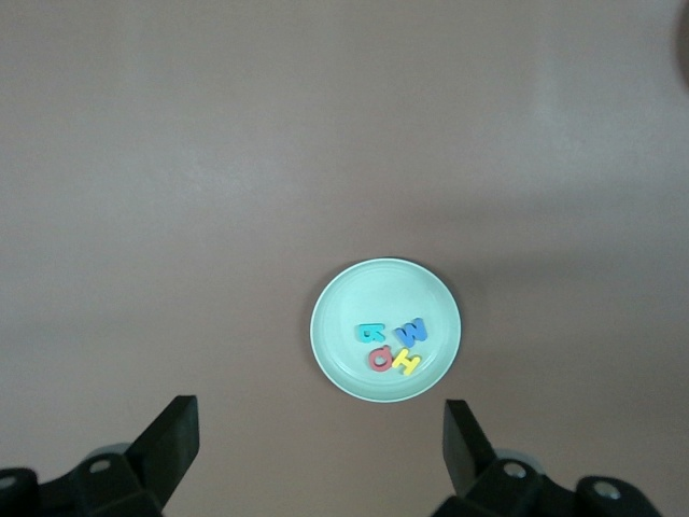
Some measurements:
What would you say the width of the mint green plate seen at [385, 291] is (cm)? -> 19.9cm
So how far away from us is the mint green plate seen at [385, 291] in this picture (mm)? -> 570mm
